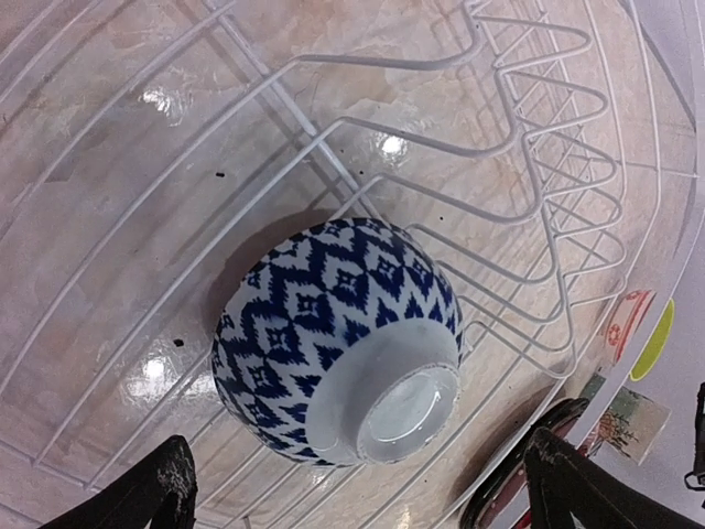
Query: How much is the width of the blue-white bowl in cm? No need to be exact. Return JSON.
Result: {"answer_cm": 10}
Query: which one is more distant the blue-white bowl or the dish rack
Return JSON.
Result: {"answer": "dish rack"}
